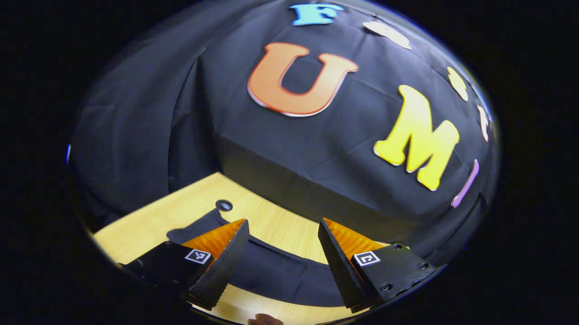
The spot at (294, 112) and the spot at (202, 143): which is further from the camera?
the spot at (202, 143)
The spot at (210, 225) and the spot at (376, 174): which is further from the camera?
the spot at (376, 174)
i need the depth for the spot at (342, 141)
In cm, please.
39.2cm
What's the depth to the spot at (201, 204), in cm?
39.1cm
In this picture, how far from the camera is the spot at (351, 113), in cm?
36.7cm
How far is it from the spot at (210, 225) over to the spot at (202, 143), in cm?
37.0cm
